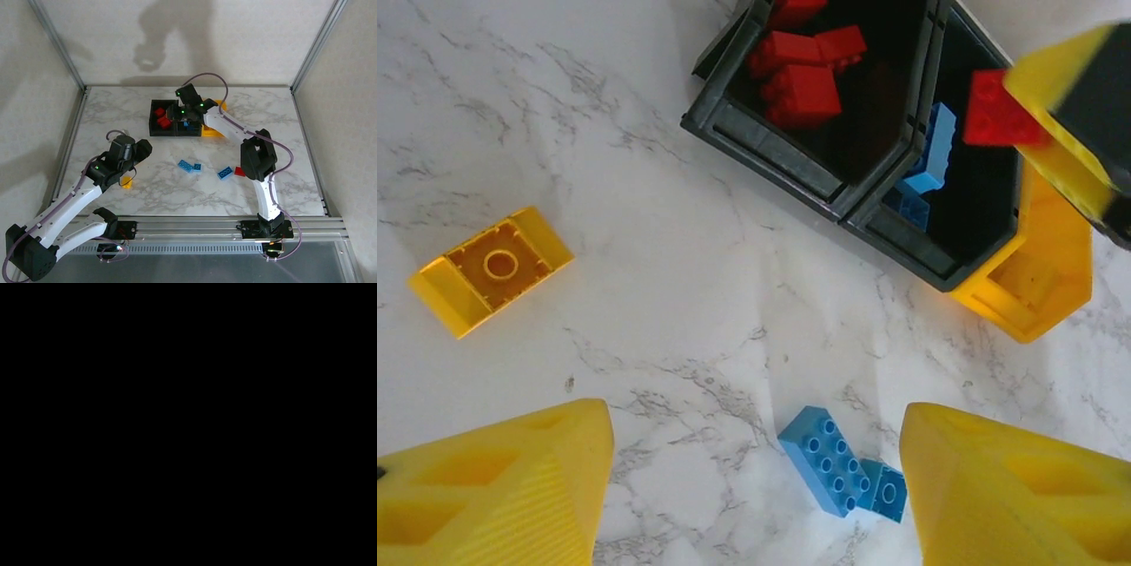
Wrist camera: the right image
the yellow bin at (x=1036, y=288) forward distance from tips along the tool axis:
275mm
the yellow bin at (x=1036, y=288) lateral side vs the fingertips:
right
